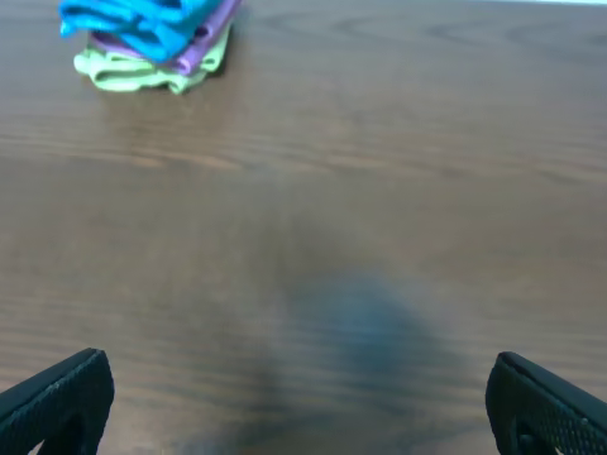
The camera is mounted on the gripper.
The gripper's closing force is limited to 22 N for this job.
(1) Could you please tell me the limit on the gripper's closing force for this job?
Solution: 22 N
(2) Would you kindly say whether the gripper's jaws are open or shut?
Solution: The gripper's jaws are open.
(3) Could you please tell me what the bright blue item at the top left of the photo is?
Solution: A piece of cloth
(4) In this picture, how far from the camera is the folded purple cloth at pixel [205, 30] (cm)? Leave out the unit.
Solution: 36.9
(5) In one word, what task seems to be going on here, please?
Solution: Stacking
